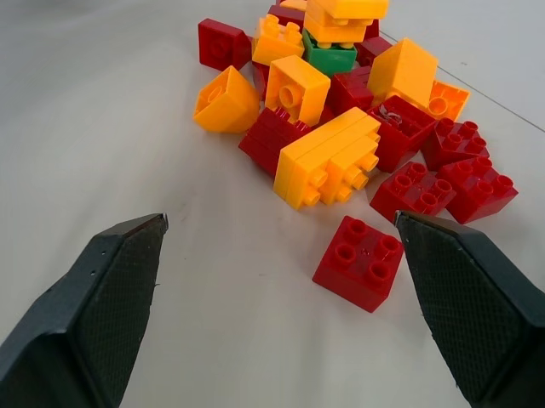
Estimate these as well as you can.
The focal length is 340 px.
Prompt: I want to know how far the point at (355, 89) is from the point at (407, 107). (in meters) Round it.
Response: 0.03 meters

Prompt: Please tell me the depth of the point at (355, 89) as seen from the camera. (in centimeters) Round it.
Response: 21 centimeters

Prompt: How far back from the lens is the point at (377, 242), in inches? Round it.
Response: 6 inches

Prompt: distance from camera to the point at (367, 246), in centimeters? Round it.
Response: 15 centimeters

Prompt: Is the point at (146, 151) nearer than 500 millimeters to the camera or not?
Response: yes

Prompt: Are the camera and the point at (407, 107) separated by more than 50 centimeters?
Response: no

